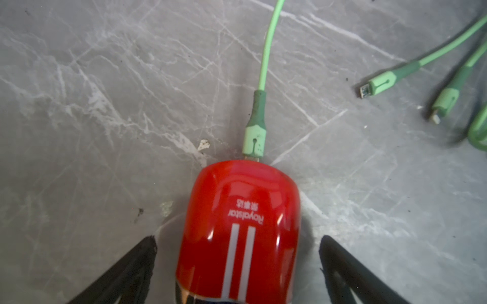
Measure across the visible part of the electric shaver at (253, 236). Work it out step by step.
Physical size ≈ 5.2 cm
Edges: (184, 228), (297, 242)
Size in the image = sqrt((297 - 184)^2 + (242 - 228)^2) = 114 px
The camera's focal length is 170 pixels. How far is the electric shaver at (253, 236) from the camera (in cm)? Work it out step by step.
Distance = focal length * physical size / size in the image = 170 * 5.2 / 114 = 7.8 cm
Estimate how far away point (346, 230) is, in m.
0.104
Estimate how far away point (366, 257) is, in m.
0.103
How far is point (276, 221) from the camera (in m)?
0.074
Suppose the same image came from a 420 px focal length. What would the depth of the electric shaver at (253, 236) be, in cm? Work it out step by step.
Distance = focal length * physical size / size in the image = 420 * 5.2 / 114 = 19.2 cm
